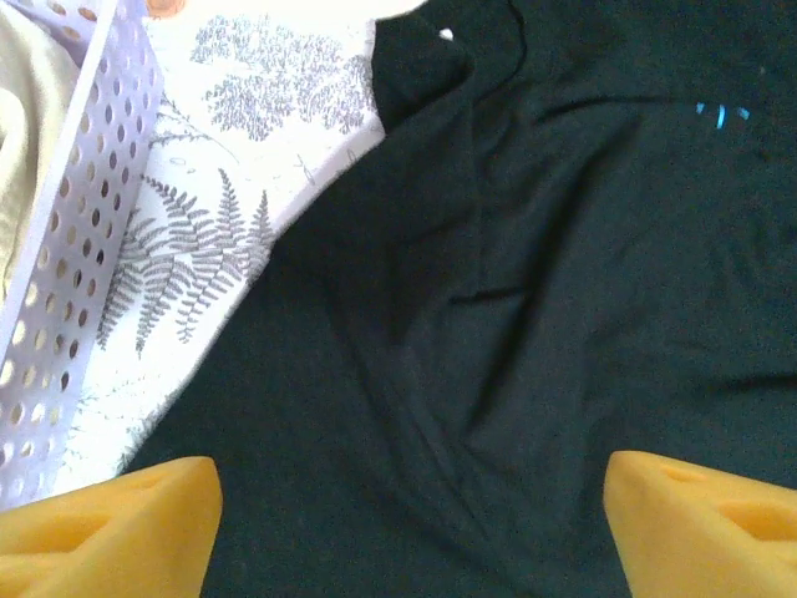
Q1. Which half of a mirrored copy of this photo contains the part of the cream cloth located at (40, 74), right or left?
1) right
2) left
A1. 1

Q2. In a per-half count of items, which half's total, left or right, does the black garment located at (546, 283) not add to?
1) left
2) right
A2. 1

